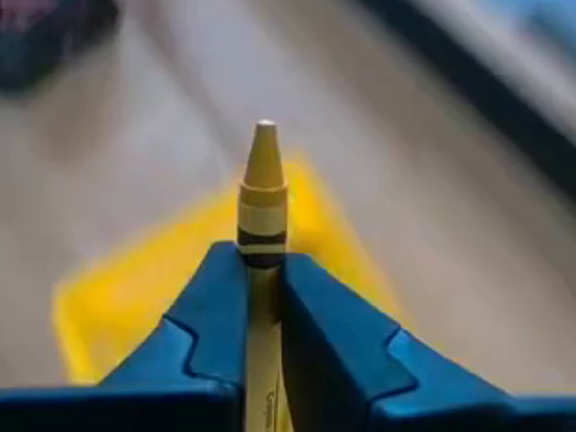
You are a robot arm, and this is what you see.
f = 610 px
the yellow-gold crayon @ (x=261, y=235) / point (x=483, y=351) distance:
176 millimetres
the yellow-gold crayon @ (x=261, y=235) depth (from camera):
94 millimetres
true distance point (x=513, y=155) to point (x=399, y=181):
47 millimetres
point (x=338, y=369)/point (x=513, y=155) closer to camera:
point (x=338, y=369)
